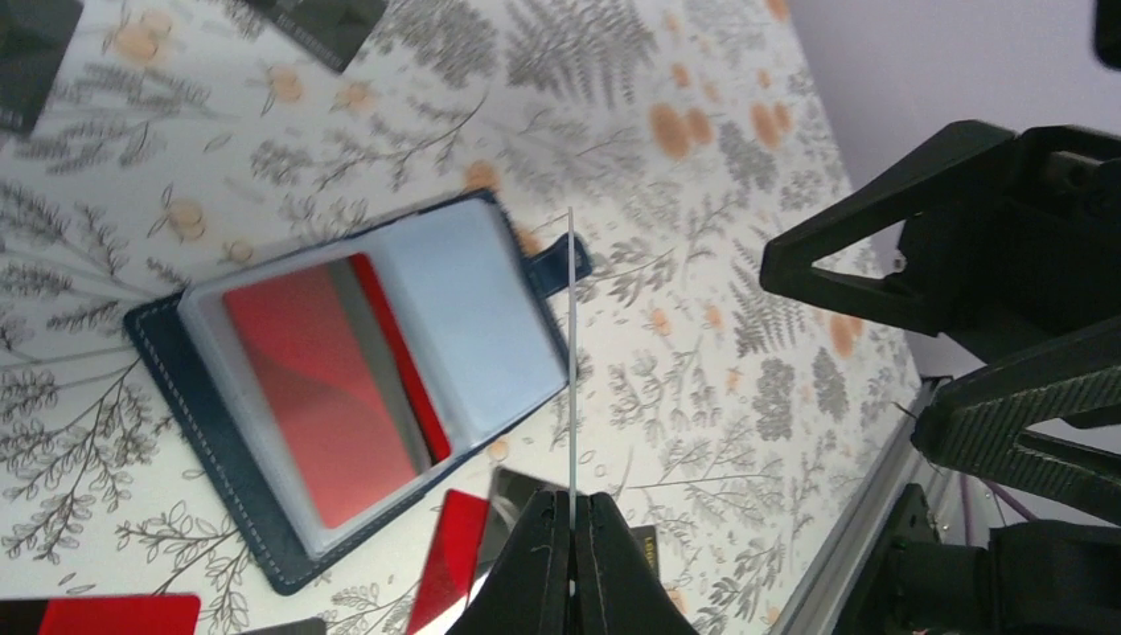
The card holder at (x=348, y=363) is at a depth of 20.4 centimeters.
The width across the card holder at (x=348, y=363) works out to 9.8 centimeters.
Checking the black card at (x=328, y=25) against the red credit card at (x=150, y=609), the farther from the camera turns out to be the black card.
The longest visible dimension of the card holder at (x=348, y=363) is 18.1 centimeters.
